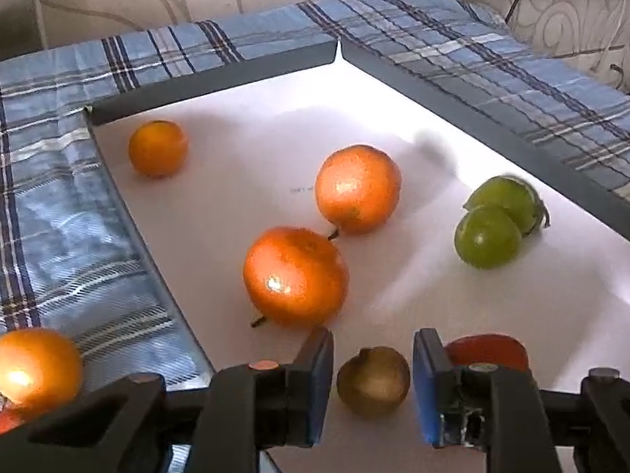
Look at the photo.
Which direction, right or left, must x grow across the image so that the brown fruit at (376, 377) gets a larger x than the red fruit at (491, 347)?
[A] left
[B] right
[A]
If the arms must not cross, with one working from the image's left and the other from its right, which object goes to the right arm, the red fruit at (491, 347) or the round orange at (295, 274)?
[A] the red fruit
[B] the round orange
[A]
